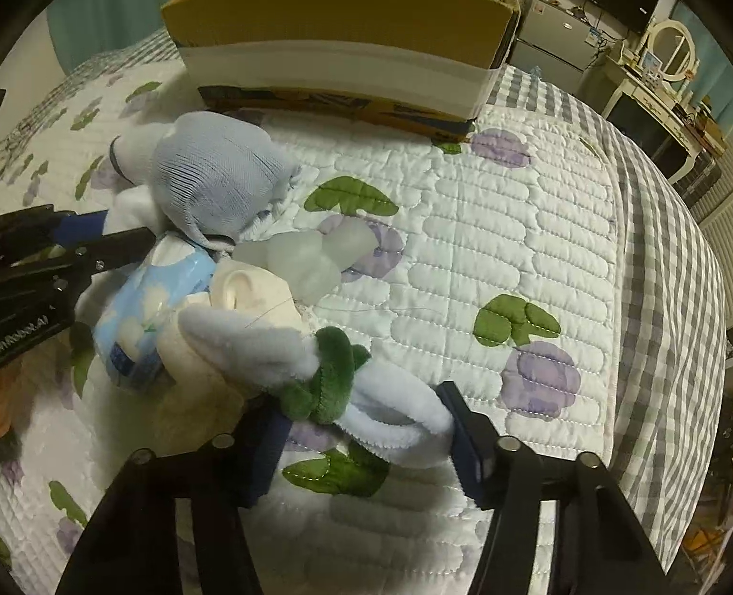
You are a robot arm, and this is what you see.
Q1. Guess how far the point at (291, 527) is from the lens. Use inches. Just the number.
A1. 3.5

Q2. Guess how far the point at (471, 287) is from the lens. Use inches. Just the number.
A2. 5.6

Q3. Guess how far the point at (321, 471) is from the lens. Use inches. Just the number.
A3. 4.3

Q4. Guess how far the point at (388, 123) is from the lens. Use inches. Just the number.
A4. 7.1

